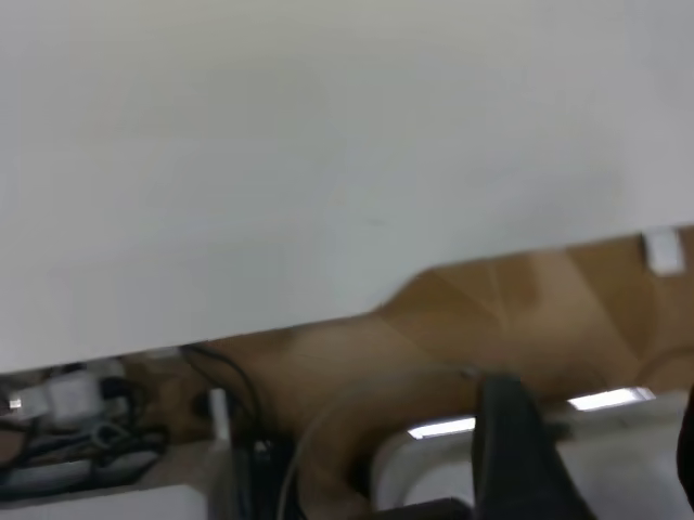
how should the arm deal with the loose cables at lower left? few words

Move slowly, avoid snagging them

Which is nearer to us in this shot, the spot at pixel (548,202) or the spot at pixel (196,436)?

the spot at pixel (548,202)

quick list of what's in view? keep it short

White panel, brown surface, cables, dark gripper-like part

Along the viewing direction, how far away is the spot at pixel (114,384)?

45.3 in

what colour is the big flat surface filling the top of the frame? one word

White

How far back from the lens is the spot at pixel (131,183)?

17.1 in

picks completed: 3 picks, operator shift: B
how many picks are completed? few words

3 picks

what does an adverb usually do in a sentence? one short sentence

It modifies a verb, an adjective or another adverb.

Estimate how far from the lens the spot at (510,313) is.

51.5 in

